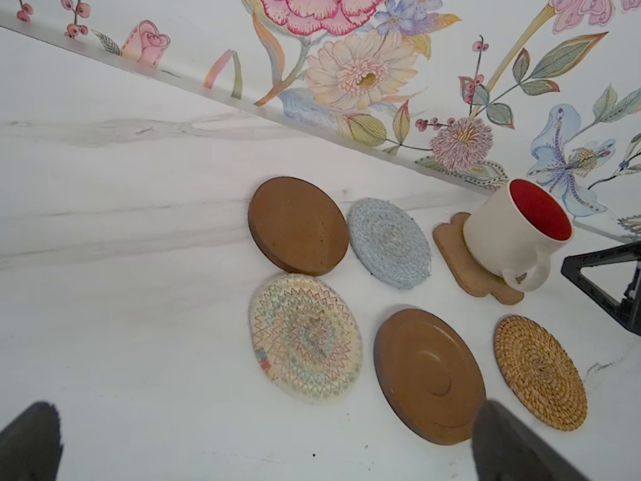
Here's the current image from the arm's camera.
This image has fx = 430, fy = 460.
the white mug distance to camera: 0.442 m.
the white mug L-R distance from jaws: 0.262 m to the right.
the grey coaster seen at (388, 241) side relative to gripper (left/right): Right.
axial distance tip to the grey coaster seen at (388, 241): 0.330 m.
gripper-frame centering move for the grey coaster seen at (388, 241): 0.134 m to the right / 0.175 m down.
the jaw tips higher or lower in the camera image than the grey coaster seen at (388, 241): Lower.
